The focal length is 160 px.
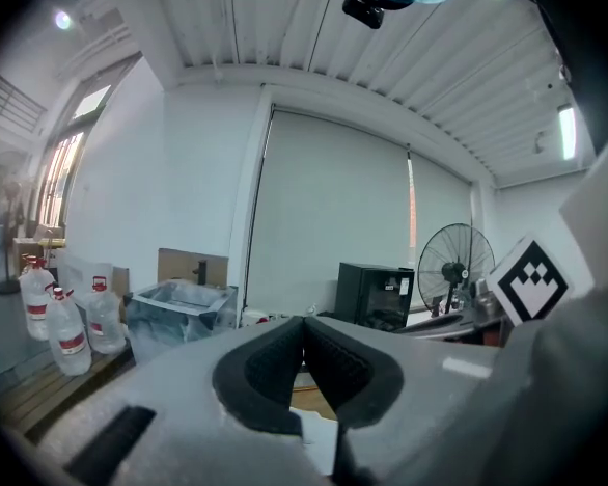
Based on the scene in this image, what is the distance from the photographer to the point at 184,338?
21.22 inches

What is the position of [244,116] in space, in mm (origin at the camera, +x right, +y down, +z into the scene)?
(-541, -1147, 1139)

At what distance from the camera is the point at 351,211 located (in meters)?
1.506

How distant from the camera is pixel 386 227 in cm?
158.8

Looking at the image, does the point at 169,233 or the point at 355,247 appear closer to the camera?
the point at 169,233

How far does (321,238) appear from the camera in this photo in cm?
144.1

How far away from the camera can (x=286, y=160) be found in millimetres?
1398

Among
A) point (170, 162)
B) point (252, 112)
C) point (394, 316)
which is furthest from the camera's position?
point (252, 112)

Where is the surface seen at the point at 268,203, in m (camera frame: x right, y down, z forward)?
(-0.320, -0.359, 1.359)

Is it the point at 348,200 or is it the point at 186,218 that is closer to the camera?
the point at 186,218

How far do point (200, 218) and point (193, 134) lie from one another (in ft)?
2.618

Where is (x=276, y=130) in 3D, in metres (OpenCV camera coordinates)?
(-0.280, -1.154, 1.384)

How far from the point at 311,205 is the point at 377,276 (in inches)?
34.31

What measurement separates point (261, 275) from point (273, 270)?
111mm

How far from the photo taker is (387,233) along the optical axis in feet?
5.216

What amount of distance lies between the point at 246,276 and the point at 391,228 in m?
1.565

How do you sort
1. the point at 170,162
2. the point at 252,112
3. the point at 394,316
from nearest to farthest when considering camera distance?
the point at 394,316 → the point at 170,162 → the point at 252,112

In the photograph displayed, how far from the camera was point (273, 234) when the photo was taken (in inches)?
53.65

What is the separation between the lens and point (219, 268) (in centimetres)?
105.2

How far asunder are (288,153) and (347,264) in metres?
1.169

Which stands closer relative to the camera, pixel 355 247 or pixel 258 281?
pixel 258 281

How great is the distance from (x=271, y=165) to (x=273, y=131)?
0.408 metres

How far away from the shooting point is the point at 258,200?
134.3cm
